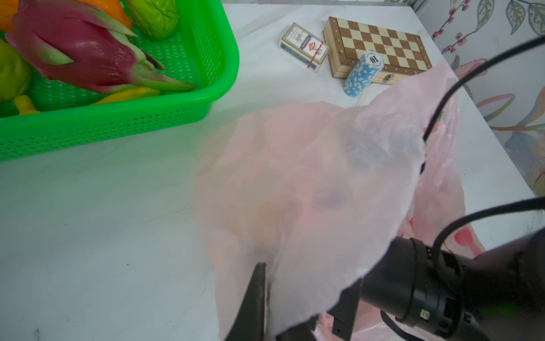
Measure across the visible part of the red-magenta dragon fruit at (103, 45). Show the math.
True size ≈ 8.0 cm
Edge pixels: (91, 90), (111, 17)
Apparent size = √((111 − 91)² + (90 − 17)²) = 76 px
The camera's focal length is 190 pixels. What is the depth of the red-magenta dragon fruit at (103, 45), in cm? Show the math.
Depth = focal length × true size ÷ apparent size = 190 × 8.0 ÷ 76 = 20.0 cm
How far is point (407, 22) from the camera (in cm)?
51.9
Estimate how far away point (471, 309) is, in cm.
11.3
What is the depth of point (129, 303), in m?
0.204
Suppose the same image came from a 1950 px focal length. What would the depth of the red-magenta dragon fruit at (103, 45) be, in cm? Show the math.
Depth = focal length × true size ÷ apparent size = 1950 × 8.0 ÷ 76 = 205.3 cm
